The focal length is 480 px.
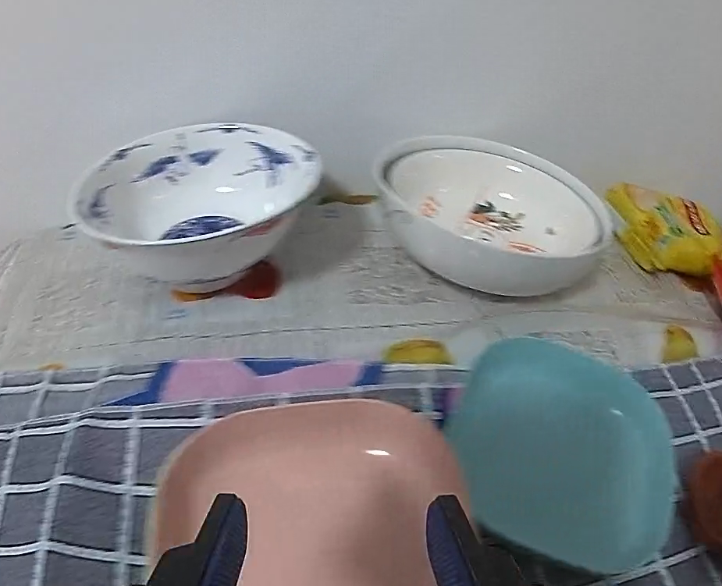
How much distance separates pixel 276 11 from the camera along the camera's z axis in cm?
35.0

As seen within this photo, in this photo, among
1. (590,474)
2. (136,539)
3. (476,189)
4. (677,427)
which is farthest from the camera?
(476,189)

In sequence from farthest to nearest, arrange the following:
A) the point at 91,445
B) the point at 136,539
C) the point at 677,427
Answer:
1. the point at 677,427
2. the point at 91,445
3. the point at 136,539

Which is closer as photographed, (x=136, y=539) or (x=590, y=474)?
(x=136, y=539)

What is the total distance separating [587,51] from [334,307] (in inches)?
14.56

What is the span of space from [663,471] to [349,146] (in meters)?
0.369

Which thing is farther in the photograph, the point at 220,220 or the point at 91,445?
the point at 220,220

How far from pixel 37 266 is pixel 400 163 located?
33.0 cm

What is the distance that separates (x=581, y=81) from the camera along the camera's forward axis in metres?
0.430

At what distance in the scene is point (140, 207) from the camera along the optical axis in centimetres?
36.5

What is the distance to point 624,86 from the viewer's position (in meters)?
0.436

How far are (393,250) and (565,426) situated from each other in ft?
0.655

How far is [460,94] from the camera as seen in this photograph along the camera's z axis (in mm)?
426

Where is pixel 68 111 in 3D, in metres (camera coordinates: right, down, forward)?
(-0.253, -0.177, 0.352)

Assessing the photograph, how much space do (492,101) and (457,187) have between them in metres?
0.098

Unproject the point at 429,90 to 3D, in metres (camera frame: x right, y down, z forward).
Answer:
(0.064, -0.191, 0.419)

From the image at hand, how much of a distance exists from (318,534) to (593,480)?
0.167 meters

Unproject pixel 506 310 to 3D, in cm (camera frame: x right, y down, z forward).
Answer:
(11.1, 1.0, 35.6)

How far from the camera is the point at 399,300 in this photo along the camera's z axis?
1.162 ft

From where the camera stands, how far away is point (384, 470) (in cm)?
22.2

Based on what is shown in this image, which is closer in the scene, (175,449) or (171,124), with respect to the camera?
(175,449)

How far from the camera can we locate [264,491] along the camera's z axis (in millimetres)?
221

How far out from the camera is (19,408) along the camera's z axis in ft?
0.804
